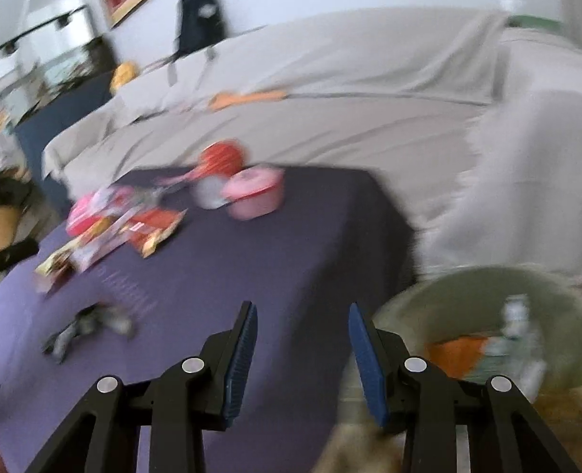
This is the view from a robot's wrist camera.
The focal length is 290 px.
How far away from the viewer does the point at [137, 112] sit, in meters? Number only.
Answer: 1.613
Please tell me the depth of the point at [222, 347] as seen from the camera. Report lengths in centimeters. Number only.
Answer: 8.8
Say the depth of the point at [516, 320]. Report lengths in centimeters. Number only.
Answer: 17.6
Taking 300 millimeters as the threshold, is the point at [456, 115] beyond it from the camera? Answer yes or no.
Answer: yes
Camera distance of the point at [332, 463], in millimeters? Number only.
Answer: 138
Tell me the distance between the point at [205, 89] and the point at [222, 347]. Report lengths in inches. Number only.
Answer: 53.5
